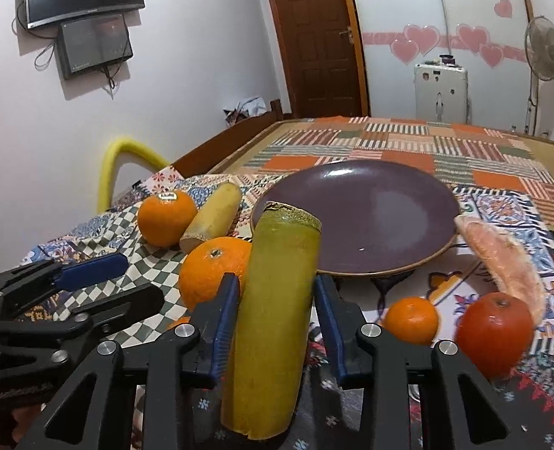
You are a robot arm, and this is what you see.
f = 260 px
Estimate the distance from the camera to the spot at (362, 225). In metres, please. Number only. 0.227
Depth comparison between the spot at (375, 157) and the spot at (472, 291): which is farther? spot at (375, 157)
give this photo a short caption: gripper holding a long green vegetable
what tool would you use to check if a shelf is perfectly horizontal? a spirit level
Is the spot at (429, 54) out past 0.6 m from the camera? yep
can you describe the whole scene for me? a black gripper is holding a long green piece of produce over a table covered in patterned cloths. a dark round plate and some orange and red fruit-like items are around it. behind the table there's a door and a white wall with pink hearts on it.
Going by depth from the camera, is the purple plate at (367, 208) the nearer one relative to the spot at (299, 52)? yep
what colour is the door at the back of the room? the door is dark brown.
